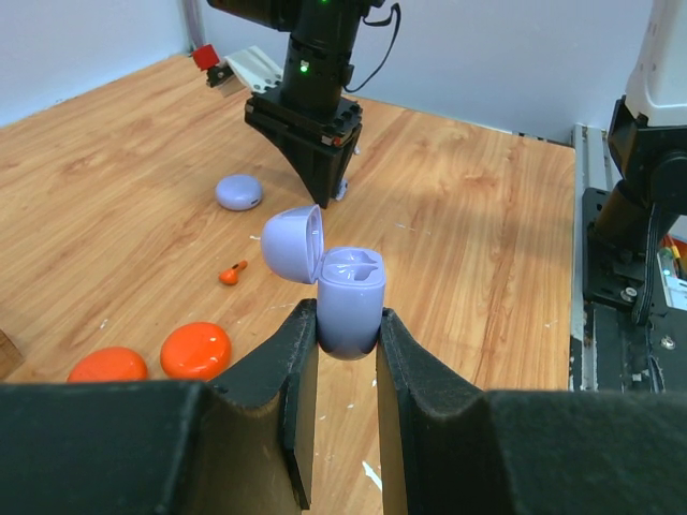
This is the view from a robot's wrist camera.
### How do pixel (508, 369) and pixel (129, 173) compare, which is closer to the camera? Format: JSON
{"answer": "pixel (508, 369)"}

### How far does the camera sit from pixel (27, 181) in cm? Format: JSON
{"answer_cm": 45.6}

### Pixel (294, 328) vs pixel (543, 269): is the first one farther from the camera? Format: JSON
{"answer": false}

### Of pixel (276, 76) and pixel (557, 196), which one is farther from the camera? Format: JSON
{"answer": "pixel (557, 196)"}

### Quick check: how far is pixel (557, 196) from pixel (294, 328) in cm? Format: JSON
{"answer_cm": 49.0}

### Distance from pixel (543, 269) to pixel (508, 369) in cm? Format: JSON
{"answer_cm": 13.5}

### How much distance lies between pixel (27, 181) and pixel (129, 173), point to point in cm? Format: JSON
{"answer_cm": 10.4}

